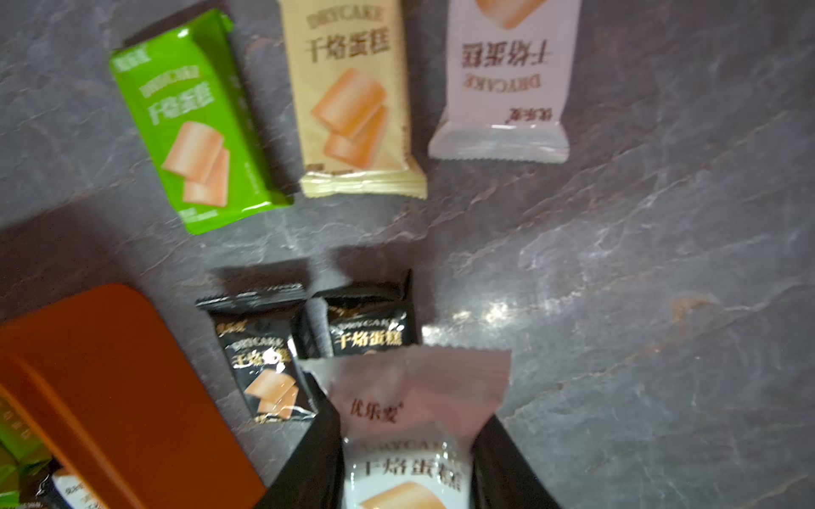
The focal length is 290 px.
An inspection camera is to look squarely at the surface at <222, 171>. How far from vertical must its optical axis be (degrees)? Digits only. 2
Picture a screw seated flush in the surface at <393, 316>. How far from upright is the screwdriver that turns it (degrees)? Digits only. 7
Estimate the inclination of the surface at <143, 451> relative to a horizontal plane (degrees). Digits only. 86
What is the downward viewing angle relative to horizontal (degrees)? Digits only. 70
